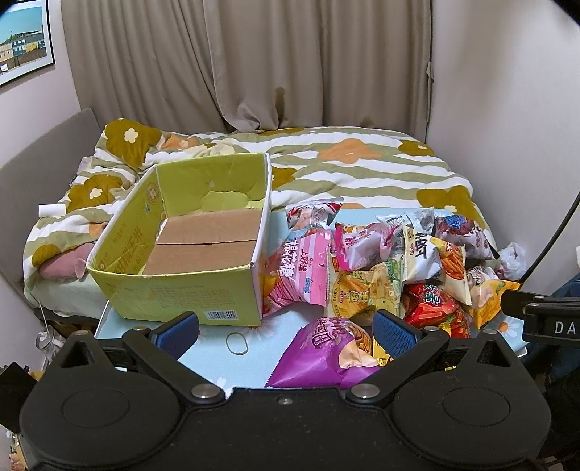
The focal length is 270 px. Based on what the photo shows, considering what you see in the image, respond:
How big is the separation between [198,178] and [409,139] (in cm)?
123.9

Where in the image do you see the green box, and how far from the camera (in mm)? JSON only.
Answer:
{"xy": [189, 300], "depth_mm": 329}

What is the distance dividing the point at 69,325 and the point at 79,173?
0.74m

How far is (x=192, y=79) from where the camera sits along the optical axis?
1.23 meters

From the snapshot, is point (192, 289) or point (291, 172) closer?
point (192, 289)

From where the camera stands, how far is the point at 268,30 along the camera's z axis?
103.6cm

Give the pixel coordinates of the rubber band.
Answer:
[237,338]

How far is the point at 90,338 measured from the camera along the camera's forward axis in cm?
7.7

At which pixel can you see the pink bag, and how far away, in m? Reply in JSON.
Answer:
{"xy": [302, 270], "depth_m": 0.369}

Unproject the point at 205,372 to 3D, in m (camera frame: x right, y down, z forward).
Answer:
(-0.110, 0.165, 0.332)

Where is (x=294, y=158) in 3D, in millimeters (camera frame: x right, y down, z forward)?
(36, -397, 1110)

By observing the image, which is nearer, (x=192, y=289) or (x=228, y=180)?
(x=192, y=289)

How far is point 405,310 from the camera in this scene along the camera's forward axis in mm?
348

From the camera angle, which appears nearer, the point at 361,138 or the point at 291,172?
the point at 291,172

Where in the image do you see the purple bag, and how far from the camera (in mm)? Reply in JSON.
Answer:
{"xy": [326, 358], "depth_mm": 252}

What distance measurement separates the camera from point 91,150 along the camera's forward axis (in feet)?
4.05

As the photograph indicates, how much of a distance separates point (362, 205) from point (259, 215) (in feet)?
1.51

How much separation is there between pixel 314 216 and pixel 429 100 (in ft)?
4.64

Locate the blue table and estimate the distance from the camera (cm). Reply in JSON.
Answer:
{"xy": [214, 347], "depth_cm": 36.1}

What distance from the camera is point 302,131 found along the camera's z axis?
1.24 m

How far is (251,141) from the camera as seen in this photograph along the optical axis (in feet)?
4.09

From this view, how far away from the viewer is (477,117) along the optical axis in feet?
2.90
